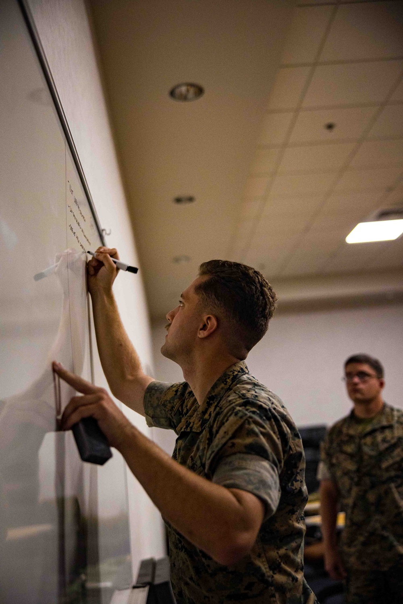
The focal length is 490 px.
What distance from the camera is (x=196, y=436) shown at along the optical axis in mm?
1042

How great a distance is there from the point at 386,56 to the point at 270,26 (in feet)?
2.88

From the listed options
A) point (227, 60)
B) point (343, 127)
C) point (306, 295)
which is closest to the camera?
point (227, 60)

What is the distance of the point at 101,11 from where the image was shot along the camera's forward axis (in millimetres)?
1884

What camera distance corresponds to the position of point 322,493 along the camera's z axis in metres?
2.82

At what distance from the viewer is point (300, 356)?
7.01m

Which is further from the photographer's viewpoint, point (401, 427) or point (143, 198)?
point (143, 198)

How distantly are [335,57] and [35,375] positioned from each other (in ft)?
8.45

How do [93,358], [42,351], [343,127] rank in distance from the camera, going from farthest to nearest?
[343,127]
[93,358]
[42,351]

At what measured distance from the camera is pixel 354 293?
6.88 m

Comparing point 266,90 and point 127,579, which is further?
point 266,90

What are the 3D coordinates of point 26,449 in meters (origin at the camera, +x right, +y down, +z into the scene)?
(-0.19, 0.16, 0.54)

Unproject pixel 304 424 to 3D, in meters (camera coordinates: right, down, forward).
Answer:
(1.42, 1.69, 6.74)

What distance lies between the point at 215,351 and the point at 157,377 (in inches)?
180

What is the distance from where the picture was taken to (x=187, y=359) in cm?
117

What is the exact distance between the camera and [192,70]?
2.29 metres

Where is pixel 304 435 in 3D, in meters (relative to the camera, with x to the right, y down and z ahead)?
(1.18, 1.53, 5.59)

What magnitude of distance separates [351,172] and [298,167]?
0.48m

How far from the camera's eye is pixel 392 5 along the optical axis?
7.53ft

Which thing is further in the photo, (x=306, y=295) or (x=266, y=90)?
(x=306, y=295)

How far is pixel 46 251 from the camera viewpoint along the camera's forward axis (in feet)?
2.20

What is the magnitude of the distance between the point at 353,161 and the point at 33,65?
11.2ft

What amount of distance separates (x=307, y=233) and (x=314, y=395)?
2.78 meters
